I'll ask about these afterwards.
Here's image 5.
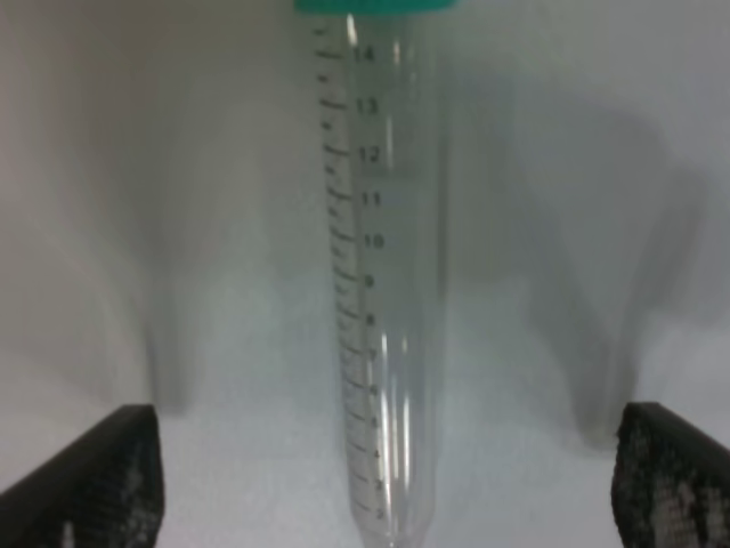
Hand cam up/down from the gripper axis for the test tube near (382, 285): up
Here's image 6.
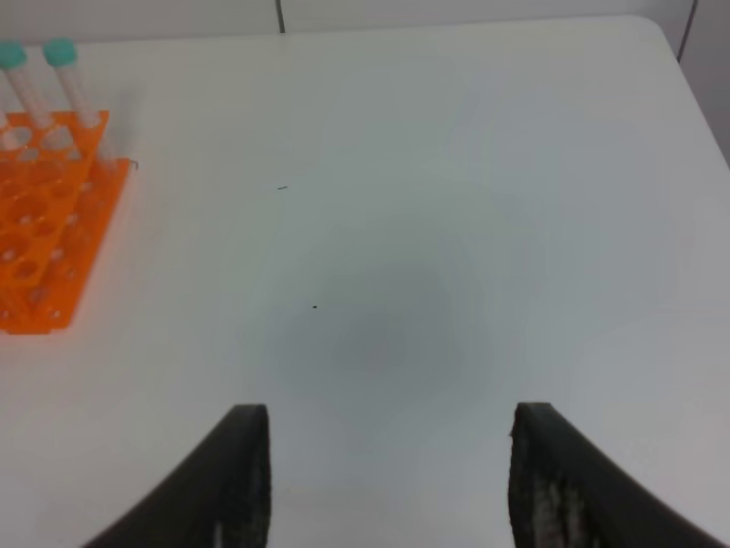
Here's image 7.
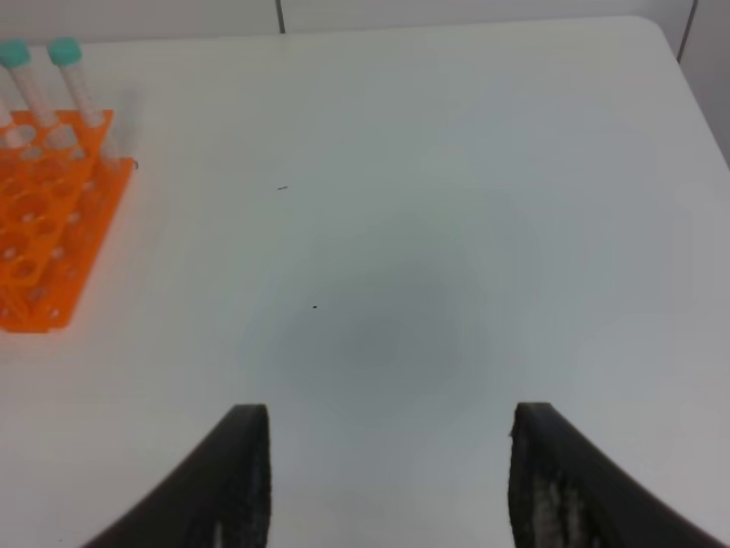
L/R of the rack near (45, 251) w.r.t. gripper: left
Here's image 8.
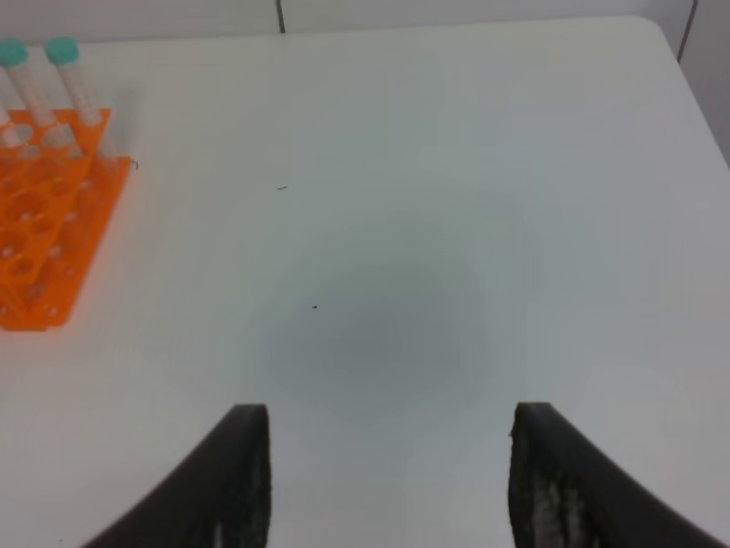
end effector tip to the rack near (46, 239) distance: 38.7 cm
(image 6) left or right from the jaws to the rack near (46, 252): left
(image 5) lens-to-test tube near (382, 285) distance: 11.8 cm
